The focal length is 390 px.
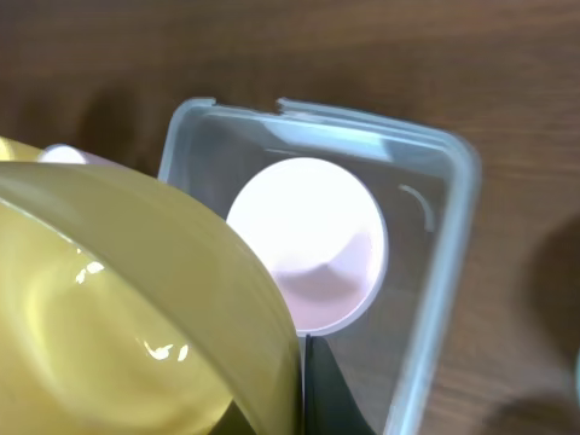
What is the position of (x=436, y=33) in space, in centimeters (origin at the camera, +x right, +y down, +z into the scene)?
(10.8, -13.5, 28.6)

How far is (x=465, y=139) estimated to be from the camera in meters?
0.276

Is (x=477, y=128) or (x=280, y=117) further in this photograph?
(x=477, y=128)

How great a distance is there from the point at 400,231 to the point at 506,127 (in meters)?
0.100

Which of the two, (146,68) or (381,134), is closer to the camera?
(381,134)

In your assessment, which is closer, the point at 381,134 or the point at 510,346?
the point at 381,134

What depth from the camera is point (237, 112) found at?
0.248 metres

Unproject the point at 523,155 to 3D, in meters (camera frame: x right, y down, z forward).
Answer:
(0.156, -0.041, 0.261)

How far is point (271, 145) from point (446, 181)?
13.2 centimetres

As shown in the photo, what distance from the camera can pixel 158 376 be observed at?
0.118 m

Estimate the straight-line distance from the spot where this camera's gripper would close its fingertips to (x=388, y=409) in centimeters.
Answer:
23.4

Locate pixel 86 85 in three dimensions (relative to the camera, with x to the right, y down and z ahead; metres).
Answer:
(-0.226, -0.147, 0.430)

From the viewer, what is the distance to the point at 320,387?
0.069m

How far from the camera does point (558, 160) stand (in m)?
0.253

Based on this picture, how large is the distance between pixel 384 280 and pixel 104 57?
0.373 meters

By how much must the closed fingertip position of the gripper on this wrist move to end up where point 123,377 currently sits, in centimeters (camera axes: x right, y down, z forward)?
(-4.9, 1.4, 2.2)

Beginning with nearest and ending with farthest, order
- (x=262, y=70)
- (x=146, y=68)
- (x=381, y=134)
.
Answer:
(x=381, y=134)
(x=262, y=70)
(x=146, y=68)

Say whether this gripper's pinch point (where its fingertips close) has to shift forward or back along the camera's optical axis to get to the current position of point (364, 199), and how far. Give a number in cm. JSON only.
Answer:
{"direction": "forward", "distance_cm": 13.4}

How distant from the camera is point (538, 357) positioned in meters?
0.253

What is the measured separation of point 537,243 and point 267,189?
0.589 feet

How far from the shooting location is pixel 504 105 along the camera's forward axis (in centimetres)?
26.7

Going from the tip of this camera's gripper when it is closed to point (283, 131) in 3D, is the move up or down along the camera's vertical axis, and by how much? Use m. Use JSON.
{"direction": "up", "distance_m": 0.091}

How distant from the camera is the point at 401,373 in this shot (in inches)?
11.28

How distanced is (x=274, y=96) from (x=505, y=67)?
0.175m

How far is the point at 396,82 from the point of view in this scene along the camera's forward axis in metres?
0.296

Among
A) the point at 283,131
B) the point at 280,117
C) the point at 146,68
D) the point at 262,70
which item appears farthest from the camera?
the point at 146,68

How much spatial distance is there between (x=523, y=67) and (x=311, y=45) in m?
0.159
